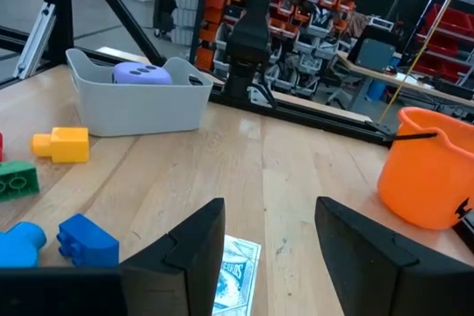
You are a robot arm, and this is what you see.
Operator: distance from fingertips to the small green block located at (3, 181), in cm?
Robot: 27.9
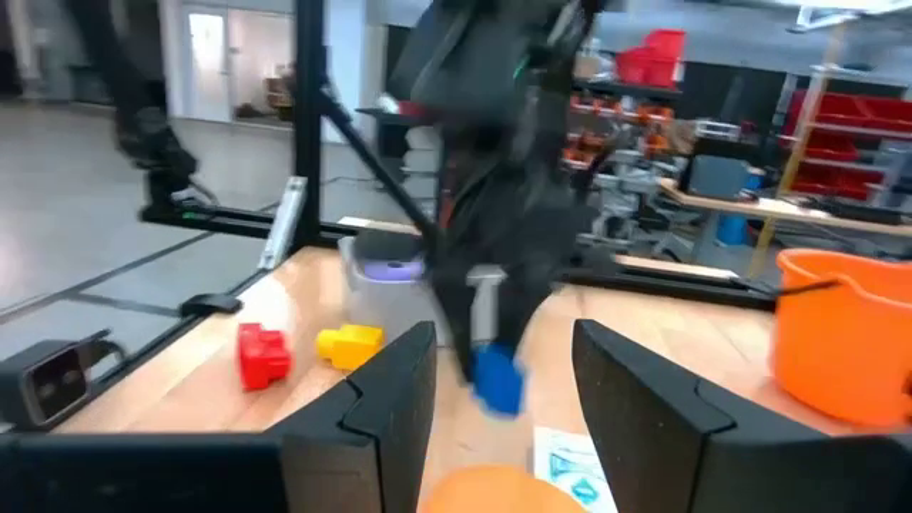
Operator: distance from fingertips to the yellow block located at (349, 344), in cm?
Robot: 33.8
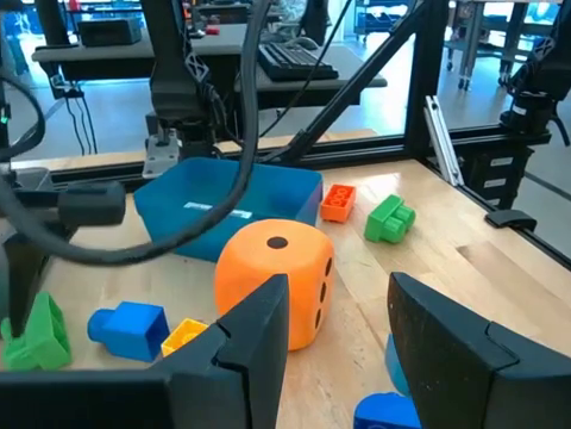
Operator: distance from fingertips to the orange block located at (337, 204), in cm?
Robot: 37.9
